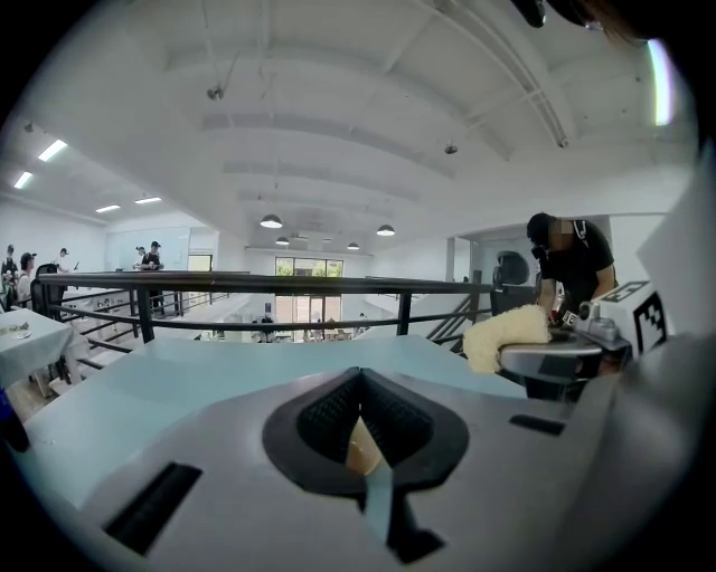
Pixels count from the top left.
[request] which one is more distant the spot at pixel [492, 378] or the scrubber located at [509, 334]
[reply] the spot at pixel [492, 378]
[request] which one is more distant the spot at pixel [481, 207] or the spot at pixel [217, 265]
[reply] the spot at pixel [217, 265]
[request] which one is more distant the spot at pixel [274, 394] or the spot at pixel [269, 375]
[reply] the spot at pixel [269, 375]
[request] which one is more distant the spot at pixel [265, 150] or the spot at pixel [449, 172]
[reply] the spot at pixel [449, 172]
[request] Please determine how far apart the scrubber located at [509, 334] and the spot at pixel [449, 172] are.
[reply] ~5.05 metres
